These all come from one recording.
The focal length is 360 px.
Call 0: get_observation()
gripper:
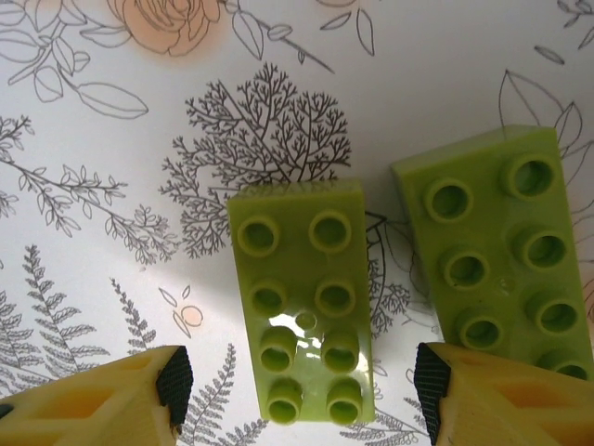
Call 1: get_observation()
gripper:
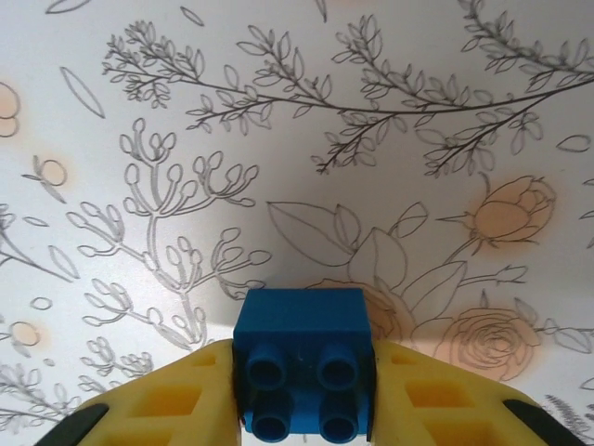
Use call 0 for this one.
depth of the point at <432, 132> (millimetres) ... 92
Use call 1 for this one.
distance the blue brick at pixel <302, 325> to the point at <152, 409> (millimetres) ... 35
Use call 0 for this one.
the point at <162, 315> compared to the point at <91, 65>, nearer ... point at <91, 65>
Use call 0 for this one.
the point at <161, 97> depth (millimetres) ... 97
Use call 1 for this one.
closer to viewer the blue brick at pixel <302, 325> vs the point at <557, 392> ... blue brick at pixel <302, 325>
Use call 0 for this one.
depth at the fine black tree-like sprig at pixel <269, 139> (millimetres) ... 97
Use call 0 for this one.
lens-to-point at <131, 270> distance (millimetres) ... 114
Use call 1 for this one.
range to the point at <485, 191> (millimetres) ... 87
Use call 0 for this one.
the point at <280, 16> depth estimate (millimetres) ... 88
